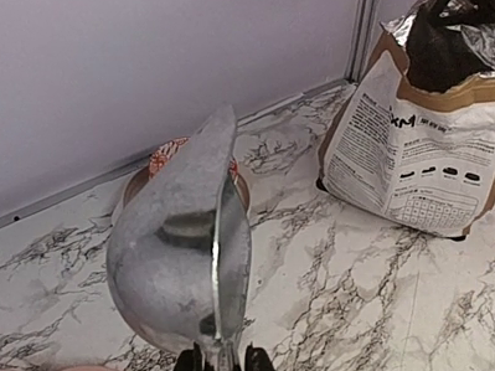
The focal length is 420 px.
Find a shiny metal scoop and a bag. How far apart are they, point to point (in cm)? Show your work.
Shiny metal scoop: at (180, 240), depth ~ 10.3 cm
Bag: at (414, 155), depth ~ 43.6 cm
Difference in the image plane ~ 22.9 cm
Depth difference = 43.6 - 10.3 = 33.3 cm
Distance = sqrt(difference in the image plane**2 + depth difference**2) = sqrt(22.9**2 + 33.3**2) = 40.4 cm
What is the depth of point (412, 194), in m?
0.48
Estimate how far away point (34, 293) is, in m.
0.48
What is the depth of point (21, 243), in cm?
54.0
